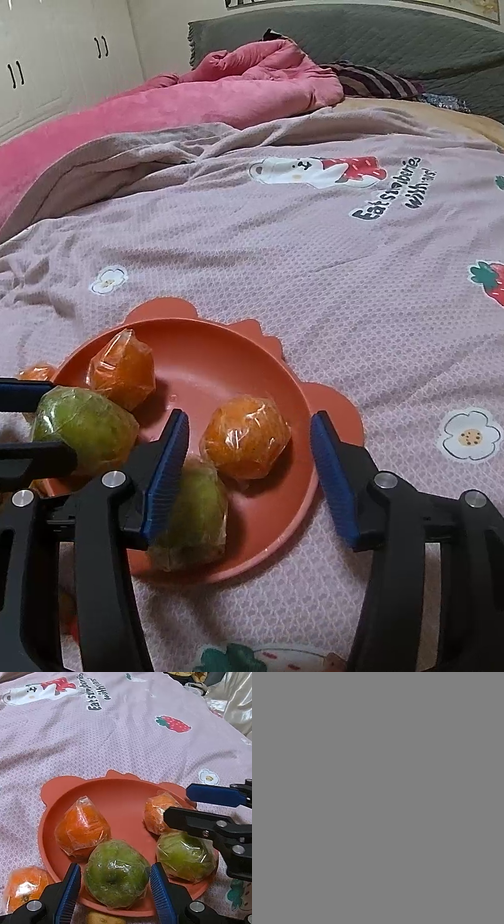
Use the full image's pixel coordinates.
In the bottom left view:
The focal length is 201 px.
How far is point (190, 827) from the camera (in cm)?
13.5
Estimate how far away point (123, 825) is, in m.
0.18
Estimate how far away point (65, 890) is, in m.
0.09
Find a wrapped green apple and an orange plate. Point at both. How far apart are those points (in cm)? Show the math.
Wrapped green apple: at (117, 873), depth ≈ 11.6 cm
Orange plate: at (114, 794), depth ≈ 19.3 cm
Difference in the image plane ≈ 5.6 cm
Depth difference = 19.3 - 11.6 = 7.7 cm
Distance = √(difference in the image plane² + depth difference²) = √(5.6² + 7.7²) = 9.5 cm
